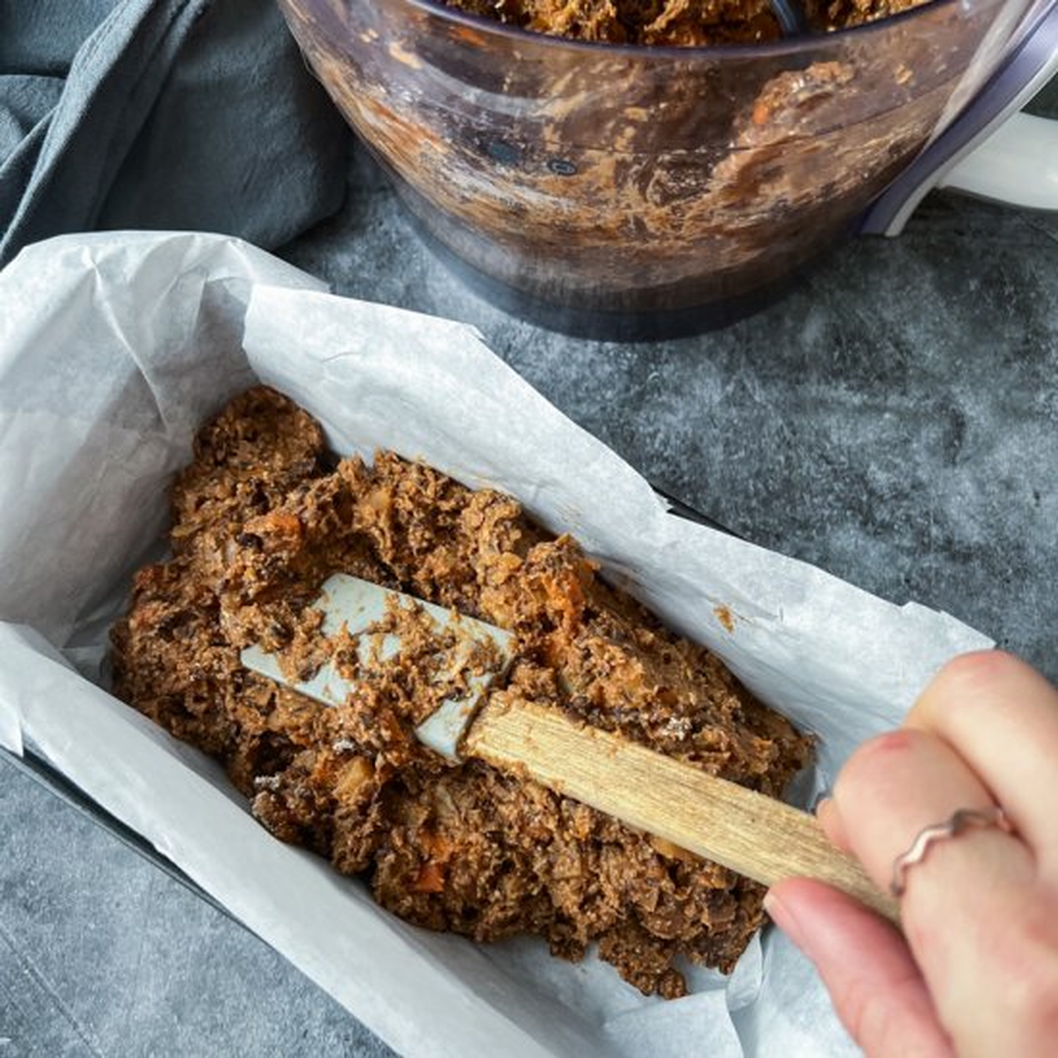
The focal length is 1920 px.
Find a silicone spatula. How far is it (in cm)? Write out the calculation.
Location: (578, 753)
Edge pixels: (249, 649), (895, 908)
Size in the image = sqrt((895 - 249)^2 + (908 - 649)^2) = 696 px
True size: about 16.1 cm
Distance = focal length * true size / size in the image = 1920 * 16.1 / 696 = 44.4 cm
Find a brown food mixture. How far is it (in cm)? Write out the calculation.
Location: (372, 747)
Edge pixels: (176, 516), (758, 926)
Size in the image = sqrt((758 - 176)^2 + (926 - 516)^2) = 712 px
True size: about 17.7 cm
Distance = focal length * true size / size in the image = 1920 * 17.7 / 712 = 47.7 cm
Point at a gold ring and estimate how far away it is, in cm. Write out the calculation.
Location: (941, 835)
Edge pixels: (889, 883), (997, 806)
Size in the image = sqrt((997 - 889)^2 + (883 - 806)^2) = 133 px
True size: about 2.3 cm
Distance = focal length * true size / size in the image = 1920 * 2.3 / 133 = 33.2 cm
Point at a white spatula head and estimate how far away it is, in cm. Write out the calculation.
Location: (362, 628)
Edge pixels: (247, 647), (499, 678)
Size in the image = sqrt((499 - 247)^2 + (678 - 647)^2) = 254 px
True size: about 6.3 cm
Distance = focal length * true size / size in the image = 1920 * 6.3 / 254 = 47.6 cm
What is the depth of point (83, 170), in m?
0.512
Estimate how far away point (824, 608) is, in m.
0.453
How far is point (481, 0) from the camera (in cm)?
44.4
